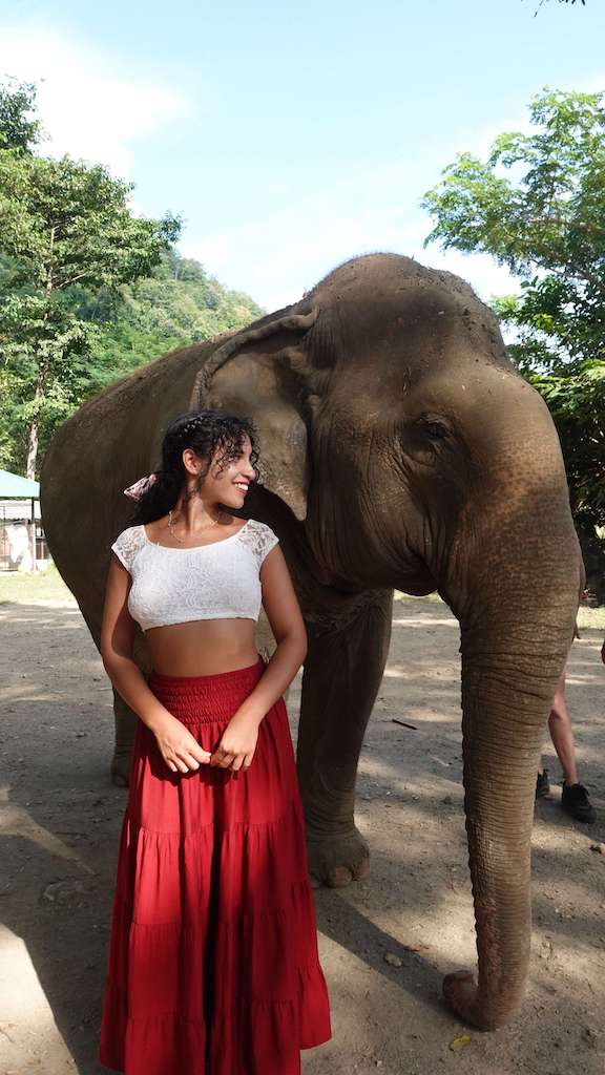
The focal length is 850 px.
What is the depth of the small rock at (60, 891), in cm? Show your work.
Opposite edges: (42, 896), (84, 891)
True size ≈ 18.1 cm
Apparent size = √((84 - 42)² + (896 - 891)²) = 42 px
Depth = focal length · true size / apparent size = 850 · 18.1 / 42 = 366.3 cm
